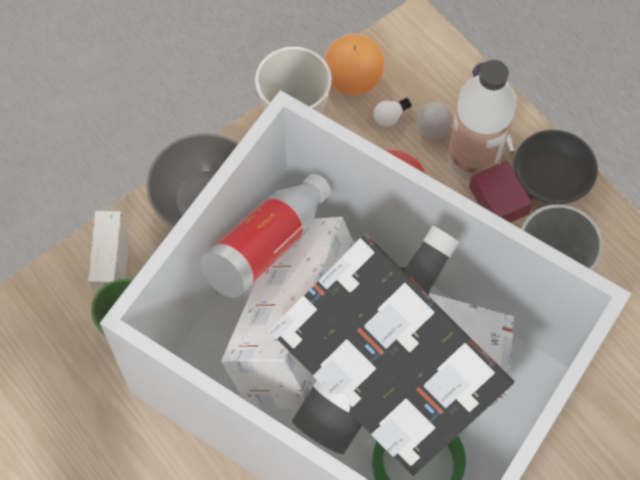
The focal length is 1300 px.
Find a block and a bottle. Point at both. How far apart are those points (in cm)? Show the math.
Block: pixel (501, 192), depth ≈ 148.1 cm
Bottle: pixel (263, 236), depth ≈ 129.2 cm
Offset in the image plane ≈ 26.7 cm
Depth offset = 148.1 - 129.2 = 18.9 cm
Distance = sqrt(offset in the image plane^2 + depth offset^2) = sqrt(26.7^2 + 18.9^2) = 32.7 cm
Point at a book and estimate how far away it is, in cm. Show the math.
Position in the image: (391, 355)
Edge pixels: (317, 282), (463, 428)
Size in the image = sqrt((463 - 317)^2 + (428 - 282)^2) = 206 px
Real size ≈ 19.1 cm
Depth = focal length * real size / size in the image = 1300 * 19.1 / 206 = 120.5 cm
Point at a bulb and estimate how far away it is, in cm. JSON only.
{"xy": [390, 111], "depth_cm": 152.5}
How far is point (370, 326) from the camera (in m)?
1.205
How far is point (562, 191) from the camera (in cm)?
151.1
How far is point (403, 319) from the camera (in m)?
1.198
